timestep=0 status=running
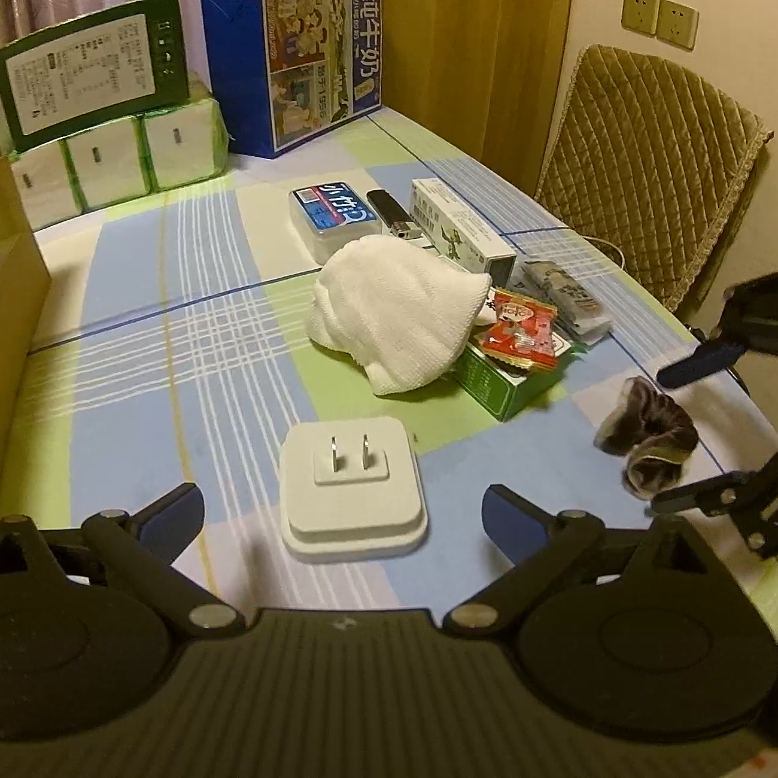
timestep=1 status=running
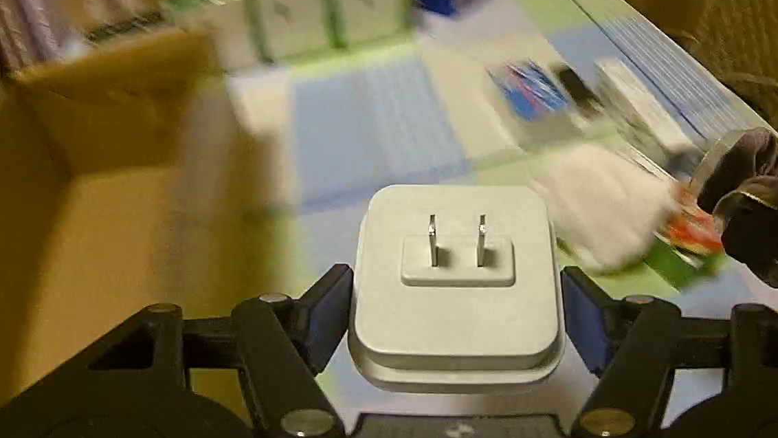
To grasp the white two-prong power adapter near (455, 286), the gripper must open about 5.4 centimeters.
